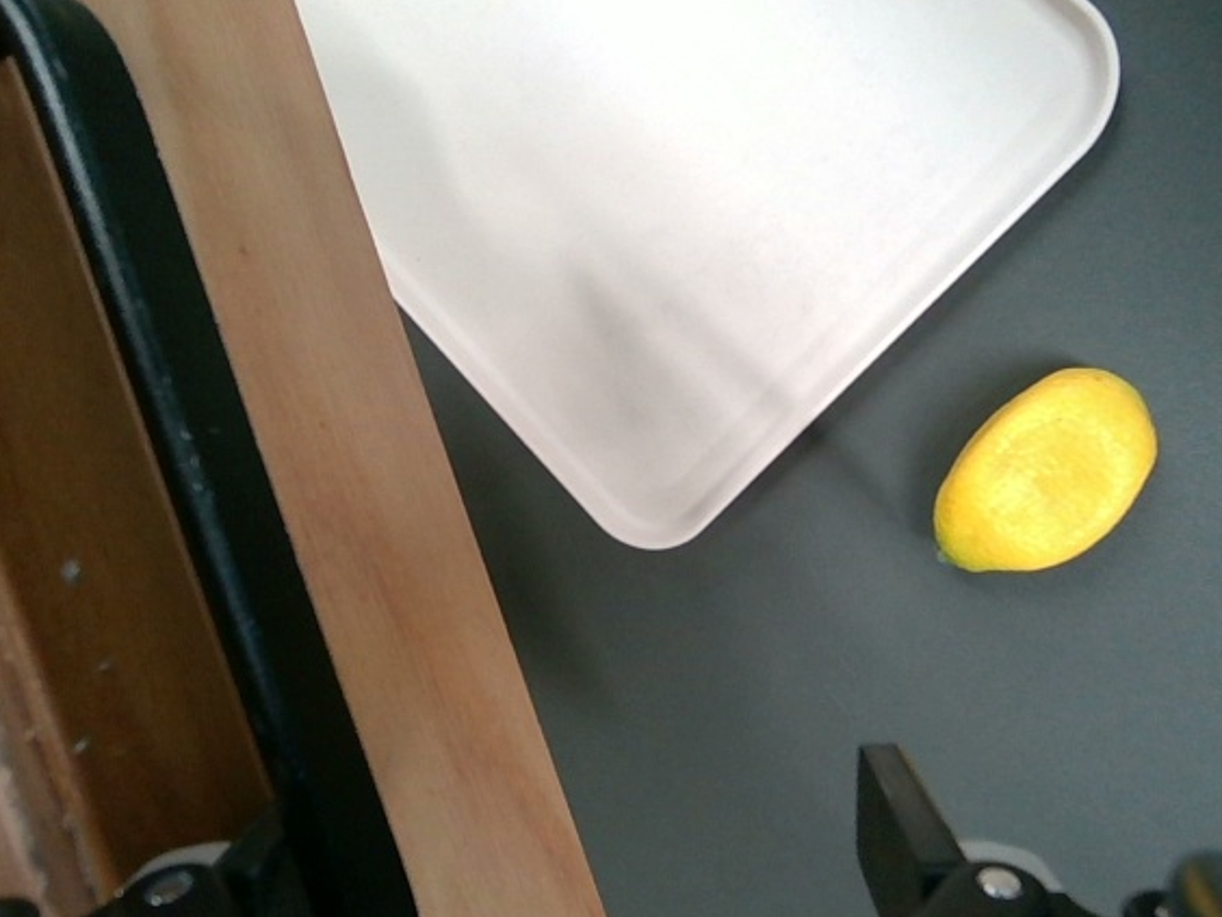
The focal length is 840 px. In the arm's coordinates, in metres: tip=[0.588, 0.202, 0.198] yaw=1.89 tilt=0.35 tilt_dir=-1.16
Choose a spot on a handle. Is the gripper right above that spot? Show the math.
Handle: pixel (89, 113)
Spot straight below the gripper: (812, 518)
Offset right in the picture ≈ -0.047 m
Offset up in the picture ≈ 0.108 m
Picture right, in the arm's axes = (cos(yaw), sin(yaw)) = (cos(1.89), sin(1.89)) = (-0.314, 0.949)
Picture up, in the arm's axes = (-sin(yaw), cos(yaw)) = (-0.949, -0.314)
Move = offset right × picture right + offset up × picture up = -0.047 × (-0.314, 0.949) + 0.108 × (-0.949, -0.314) = (-0.088, -0.079) m
Target = tip + move = (0.588, 0.202) + (-0.088, -0.079) = (0.500, 0.123) m
Distance to move = √((-0.088)² + (-0.079)²) = 0.118 m
Lined up (within 0.02 m)? 0.118 ≥ 0.02, so no
